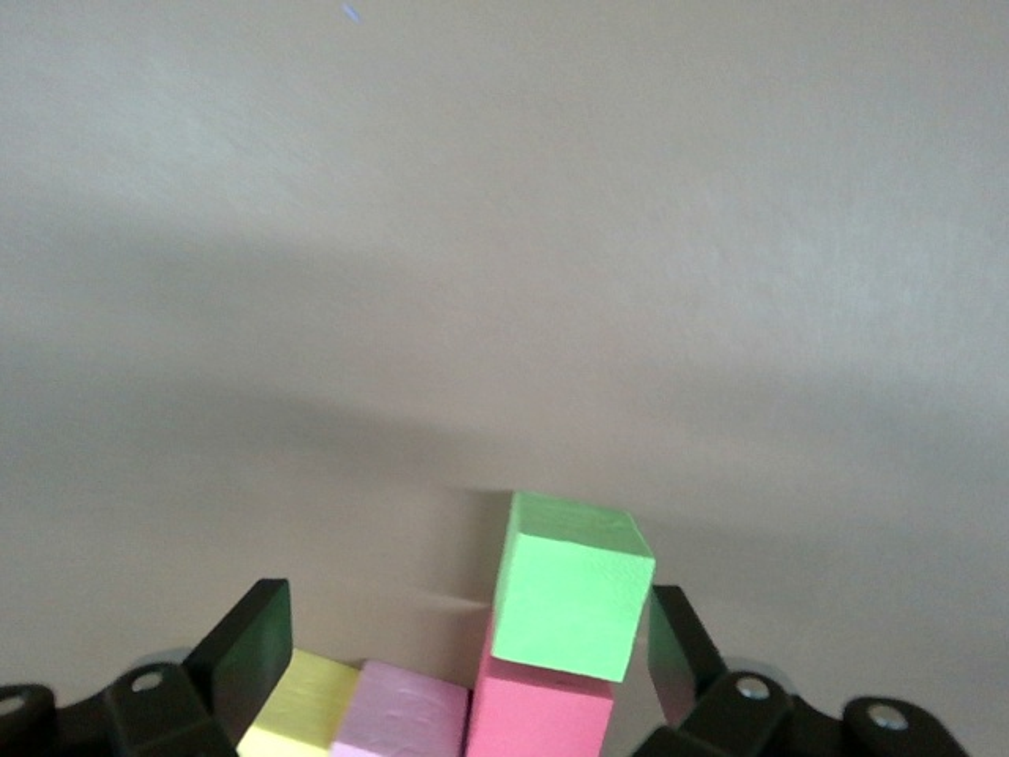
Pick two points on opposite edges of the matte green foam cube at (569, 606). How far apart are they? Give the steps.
Real size: about 7.7 cm
Opposite edges: (557, 668), (589, 504)
Size in pixels = sqrt((589 - 557)^2 + (668 - 504)^2) = 167 px
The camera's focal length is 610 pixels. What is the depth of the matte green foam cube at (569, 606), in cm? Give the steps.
Depth = focal length * real size / size in pixels = 610 * 7.7 / 167 = 28.1 cm
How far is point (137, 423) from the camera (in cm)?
31.2
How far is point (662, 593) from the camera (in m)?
0.143
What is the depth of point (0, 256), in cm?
29.7
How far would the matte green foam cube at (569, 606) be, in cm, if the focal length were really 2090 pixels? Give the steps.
Depth = focal length * real size / size in pixels = 2090 * 7.7 / 167 = 96.4 cm
